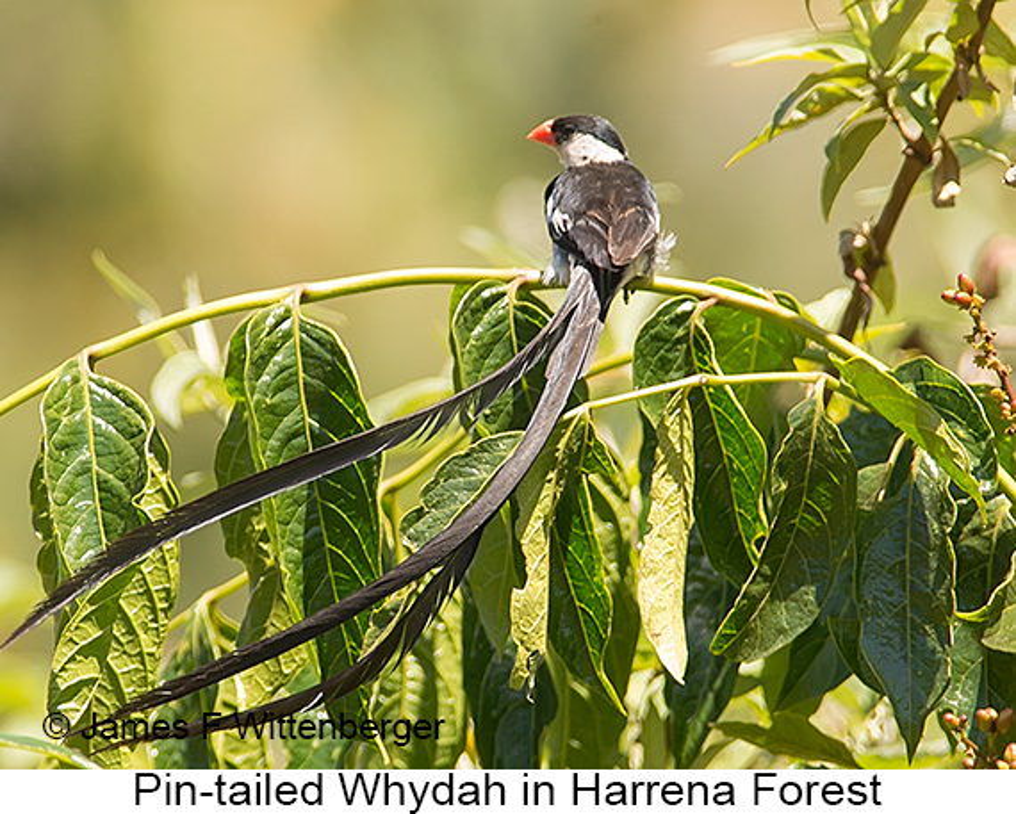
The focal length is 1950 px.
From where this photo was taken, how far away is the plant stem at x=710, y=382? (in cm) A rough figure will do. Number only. 56
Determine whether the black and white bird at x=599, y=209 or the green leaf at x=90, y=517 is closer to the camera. green leaf
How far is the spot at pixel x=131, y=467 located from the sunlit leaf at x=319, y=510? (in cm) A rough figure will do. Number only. 6
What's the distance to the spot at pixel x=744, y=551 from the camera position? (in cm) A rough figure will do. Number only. 56
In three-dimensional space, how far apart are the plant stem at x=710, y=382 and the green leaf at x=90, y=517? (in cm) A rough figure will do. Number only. 18
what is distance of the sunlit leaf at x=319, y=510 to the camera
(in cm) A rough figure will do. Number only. 55
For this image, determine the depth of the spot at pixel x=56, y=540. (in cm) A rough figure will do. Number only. 55
